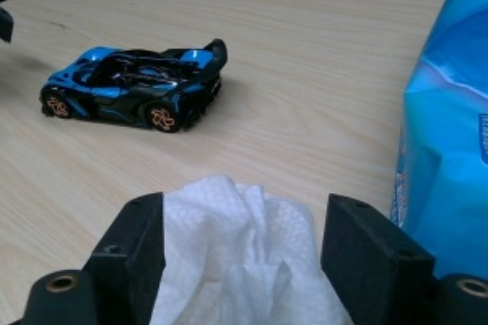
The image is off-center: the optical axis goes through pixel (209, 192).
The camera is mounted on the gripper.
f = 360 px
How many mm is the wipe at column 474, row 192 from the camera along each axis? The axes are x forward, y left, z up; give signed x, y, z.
(100, -76, 0)
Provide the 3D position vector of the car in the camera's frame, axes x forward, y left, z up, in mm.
(228, 45, 68)
